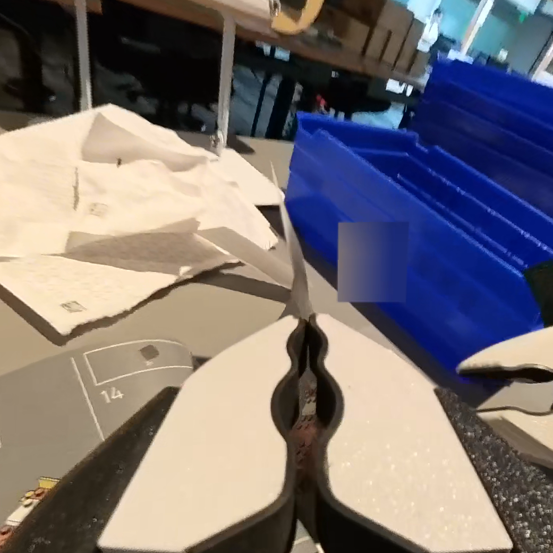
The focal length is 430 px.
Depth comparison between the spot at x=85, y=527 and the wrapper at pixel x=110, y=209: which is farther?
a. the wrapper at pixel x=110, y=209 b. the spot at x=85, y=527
a.
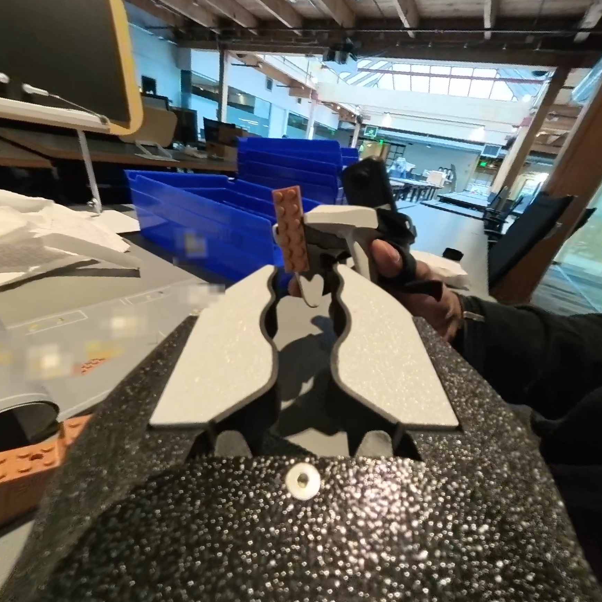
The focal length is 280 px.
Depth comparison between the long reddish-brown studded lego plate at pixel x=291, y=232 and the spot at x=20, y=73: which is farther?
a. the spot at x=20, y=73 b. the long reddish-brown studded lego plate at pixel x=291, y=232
a.
